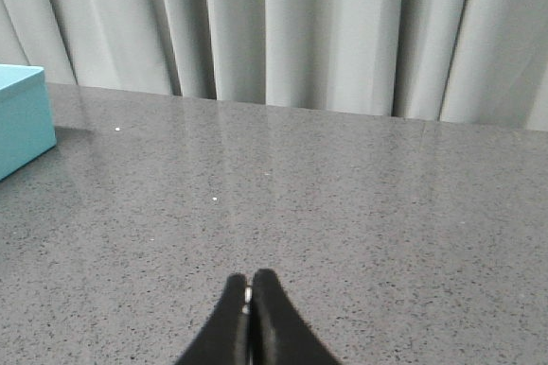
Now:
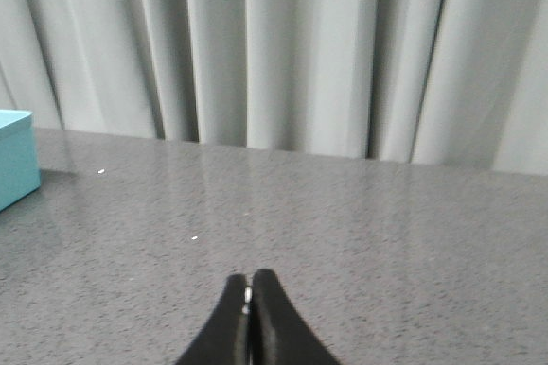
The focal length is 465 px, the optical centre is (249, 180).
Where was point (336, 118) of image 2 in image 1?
[361, 74]
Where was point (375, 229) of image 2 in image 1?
[402, 191]
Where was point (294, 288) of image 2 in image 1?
[319, 252]
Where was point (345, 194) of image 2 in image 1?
[371, 154]
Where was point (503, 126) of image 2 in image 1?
[539, 82]
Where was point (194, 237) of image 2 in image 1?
[214, 198]
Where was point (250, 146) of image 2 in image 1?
[269, 103]
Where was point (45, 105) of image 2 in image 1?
[59, 61]
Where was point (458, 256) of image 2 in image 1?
[491, 220]
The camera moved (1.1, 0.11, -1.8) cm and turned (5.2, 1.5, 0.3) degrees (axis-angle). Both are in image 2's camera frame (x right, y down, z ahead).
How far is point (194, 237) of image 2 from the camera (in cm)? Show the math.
Same point in image 1: (214, 198)
Lens distortion: small
Without the rotation = (214, 198) rotated by (-5.2, -1.5, -0.3) degrees = (202, 241)
Parallax in x = 202 - 194 = 8 px, too small to triangulate
Depth by eye ≈ 50.1 cm
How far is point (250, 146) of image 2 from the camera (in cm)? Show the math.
Same point in image 1: (269, 103)
Lens distortion: small
Without the rotation = (269, 103) rotated by (-5.2, -1.5, -0.3) degrees = (256, 146)
Parallax in x = 256 - 250 = 6 px, too small to triangulate
Depth by eye ≈ 74.0 cm
